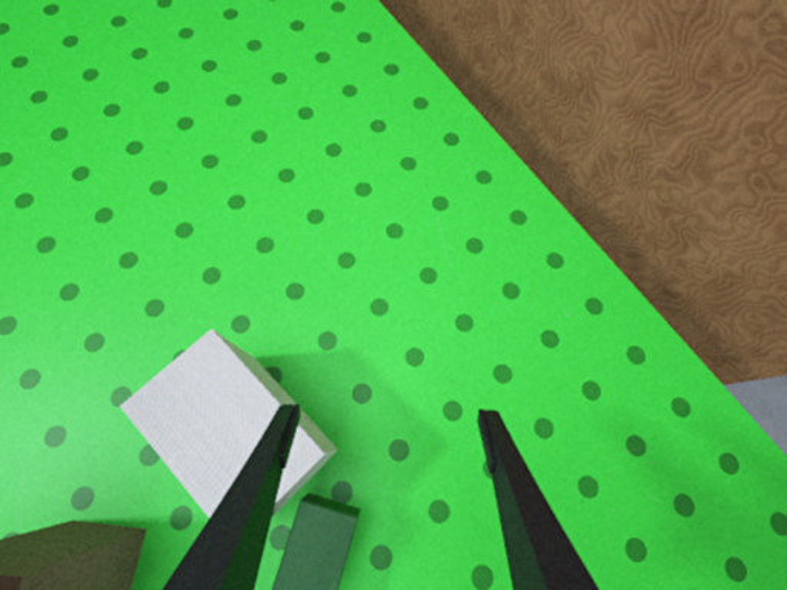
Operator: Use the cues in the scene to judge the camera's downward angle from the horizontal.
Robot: Approximately 71°.
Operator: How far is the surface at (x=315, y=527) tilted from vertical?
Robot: Approximately 90°.
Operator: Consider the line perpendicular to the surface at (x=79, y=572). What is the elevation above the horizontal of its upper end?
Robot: Approximately 0°.
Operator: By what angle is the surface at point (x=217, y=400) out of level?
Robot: Approximately 0°.
